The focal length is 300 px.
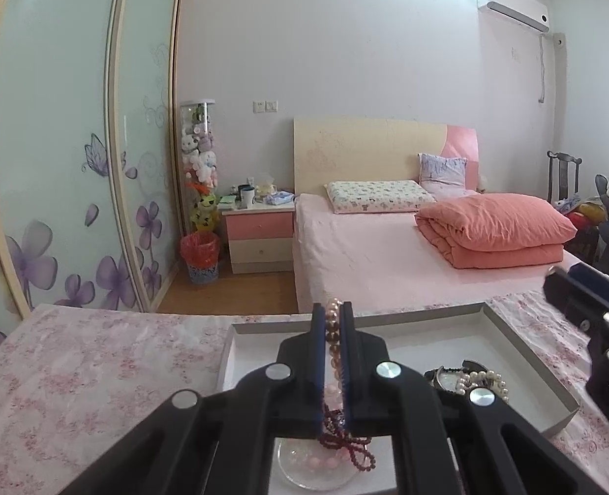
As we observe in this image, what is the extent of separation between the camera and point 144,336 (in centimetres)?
35.3

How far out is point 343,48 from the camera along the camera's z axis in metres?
1.838

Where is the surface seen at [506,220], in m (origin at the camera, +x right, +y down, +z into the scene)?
(0.842, -0.108, 1.056)

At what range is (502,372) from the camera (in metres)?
0.266

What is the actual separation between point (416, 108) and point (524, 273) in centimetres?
155.6

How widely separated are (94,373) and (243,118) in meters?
2.028

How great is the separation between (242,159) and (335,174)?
2.230 feet

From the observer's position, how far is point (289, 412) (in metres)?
0.070

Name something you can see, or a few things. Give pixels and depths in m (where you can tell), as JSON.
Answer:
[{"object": "folded orange quilt", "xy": [496, 228], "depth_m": 1.047}, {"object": "bed", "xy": [382, 252], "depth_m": 1.303}, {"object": "bedside cabinet", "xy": [259, 232], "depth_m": 1.937}, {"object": "dark red bead string", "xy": [353, 447]}, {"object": "pink pearl bracelet", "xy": [332, 316]}, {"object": "clear glass dish", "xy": [319, 471]}]

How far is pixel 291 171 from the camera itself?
2163 millimetres

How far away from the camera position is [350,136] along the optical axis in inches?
79.73

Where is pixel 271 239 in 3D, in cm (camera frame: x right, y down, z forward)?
(-21.6, -4.9, 195.7)

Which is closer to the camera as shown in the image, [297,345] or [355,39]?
[297,345]

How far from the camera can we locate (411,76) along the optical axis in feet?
6.357

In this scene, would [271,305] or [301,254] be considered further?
[271,305]

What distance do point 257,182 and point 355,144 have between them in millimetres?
763

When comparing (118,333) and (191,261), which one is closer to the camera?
(118,333)

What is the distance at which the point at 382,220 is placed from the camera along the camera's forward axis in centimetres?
164.2
